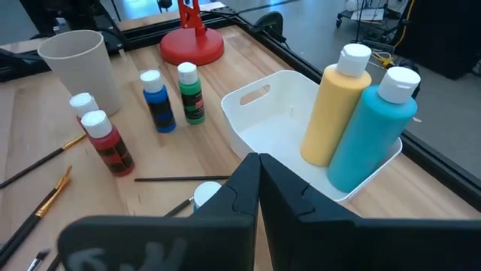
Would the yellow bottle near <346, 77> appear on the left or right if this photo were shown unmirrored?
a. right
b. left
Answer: a
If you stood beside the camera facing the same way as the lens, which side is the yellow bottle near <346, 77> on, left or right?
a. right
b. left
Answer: a
